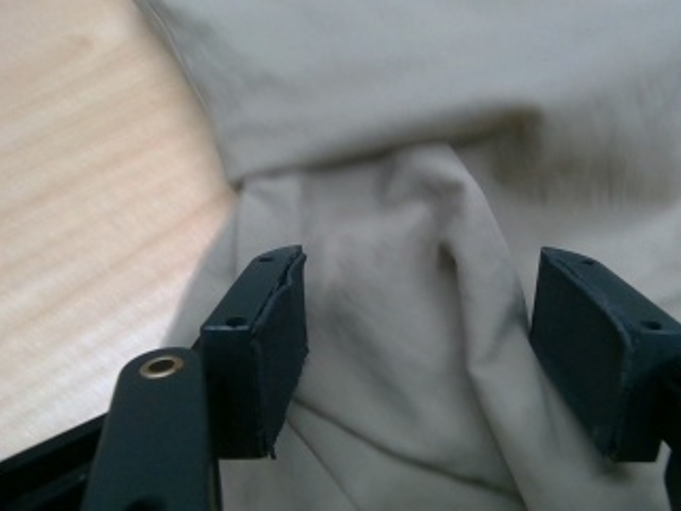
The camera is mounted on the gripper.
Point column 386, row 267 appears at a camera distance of 0.105 m.
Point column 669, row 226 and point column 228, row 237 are 0.107 m apart.
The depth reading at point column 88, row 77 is 0.168 m.
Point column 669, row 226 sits 0.105 m from the camera.
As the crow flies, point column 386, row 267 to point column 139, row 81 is 0.118 m.
